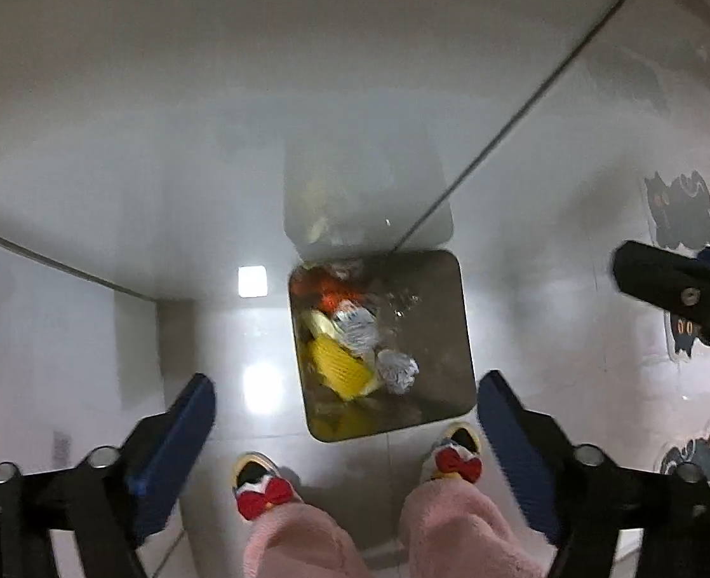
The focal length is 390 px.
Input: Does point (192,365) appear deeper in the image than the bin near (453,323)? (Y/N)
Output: Y.
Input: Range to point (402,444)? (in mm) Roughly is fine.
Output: About 750 millimeters.
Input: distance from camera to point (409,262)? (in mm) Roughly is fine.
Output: About 463 millimeters.
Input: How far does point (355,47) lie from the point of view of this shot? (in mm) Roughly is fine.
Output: About 116 millimeters.
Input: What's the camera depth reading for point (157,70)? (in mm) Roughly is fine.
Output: About 109 millimeters.
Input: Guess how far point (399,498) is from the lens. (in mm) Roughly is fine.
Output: About 733 millimeters.
